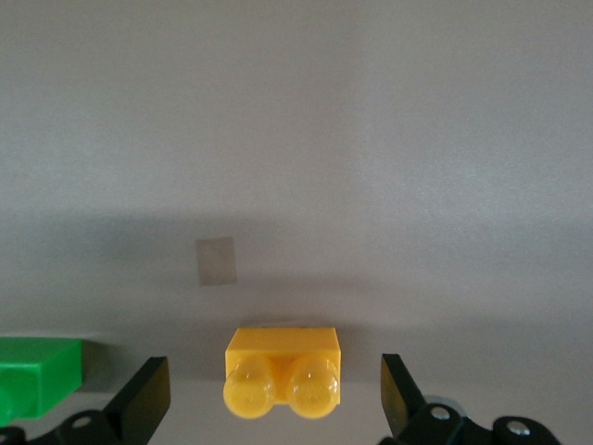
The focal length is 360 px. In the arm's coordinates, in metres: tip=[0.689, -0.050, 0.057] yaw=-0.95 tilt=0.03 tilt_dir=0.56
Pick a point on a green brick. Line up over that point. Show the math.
Green brick: pixel (38, 375)
Spot straight below the gripper: (283, 317)
Gap right in the picture ≈ -0.132 m
Gap up in the picture ≈ -0.018 m
Picture right, in the arm's axes = (cos(yaw), sin(yaw)) = (cos(-0.95), sin(-0.95)) = (0.582, -0.813)
Picture up, in the arm's axes = (-sin(yaw), cos(yaw)) = (0.813, 0.582)
Move = gap right · picture right + gap up · picture up = -0.132 · (0.582, -0.813) + (-0.018) · (0.813, 0.582) = (-0.091, 0.097) m
Target = tip + move = (0.689, -0.050) + (-0.091, 0.097) = (0.598, 0.047) m
Length of the move = √((-0.091)² + 0.097²) = 0.133 m
Lined up to begin with (within 0.02 m)? 0.133 ≥ 0.02, so no
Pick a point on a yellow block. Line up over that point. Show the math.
Yellow block: pixel (283, 375)
Spot straight below the gripper: (283, 317)
Gap right in the picture ≈ 0.001 m
Gap up in the picture ≈ -0.019 m
Picture right, in the arm's axes = (cos(yaw), sin(yaw)) = (cos(-0.95), sin(-0.95)) = (0.582, -0.813)
Picture up, in the arm's axes = (-sin(yaw), cos(yaw)) = (0.813, 0.582)
Move = gap right · picture right + gap up · picture up = 0.001 · (0.582, -0.813) + (-0.019) · (0.813, 0.582) = (-0.015, -0.012) m
Target = tip + move = (0.689, -0.050) + (-0.015, -0.012) = (0.674, -0.062) m
Length of the move = √((-0.015)² + (-0.012)²) = 0.019 m
Lined up to begin with (within 0.02 m)? 0.019 < 0.02, so yes
